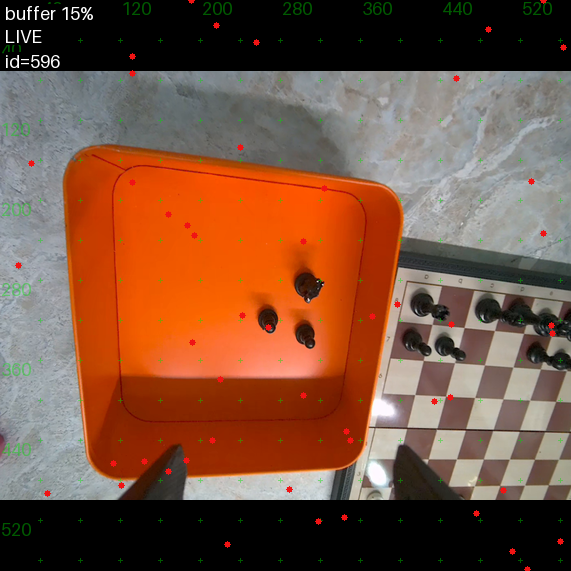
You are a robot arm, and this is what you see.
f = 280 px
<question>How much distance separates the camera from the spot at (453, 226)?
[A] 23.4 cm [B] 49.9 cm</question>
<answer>[A] 23.4 cm</answer>
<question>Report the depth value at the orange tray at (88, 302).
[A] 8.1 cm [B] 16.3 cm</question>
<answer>[B] 16.3 cm</answer>
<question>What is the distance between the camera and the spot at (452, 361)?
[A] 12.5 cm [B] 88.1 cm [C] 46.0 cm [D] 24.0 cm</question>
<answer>[D] 24.0 cm</answer>
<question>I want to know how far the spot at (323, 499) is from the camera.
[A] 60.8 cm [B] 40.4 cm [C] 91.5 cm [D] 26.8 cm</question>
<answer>[D] 26.8 cm</answer>
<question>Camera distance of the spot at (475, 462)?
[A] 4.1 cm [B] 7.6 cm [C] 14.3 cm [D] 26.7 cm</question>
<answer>[D] 26.7 cm</answer>
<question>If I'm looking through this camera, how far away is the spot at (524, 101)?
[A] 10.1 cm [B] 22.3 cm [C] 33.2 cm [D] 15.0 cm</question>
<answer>[B] 22.3 cm</answer>
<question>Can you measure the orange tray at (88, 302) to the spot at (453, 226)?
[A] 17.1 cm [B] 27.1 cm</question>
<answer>[B] 27.1 cm</answer>
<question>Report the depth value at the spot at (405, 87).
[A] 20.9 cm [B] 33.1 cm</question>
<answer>[A] 20.9 cm</answer>
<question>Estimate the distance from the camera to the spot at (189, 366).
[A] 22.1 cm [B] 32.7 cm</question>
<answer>[A] 22.1 cm</answer>
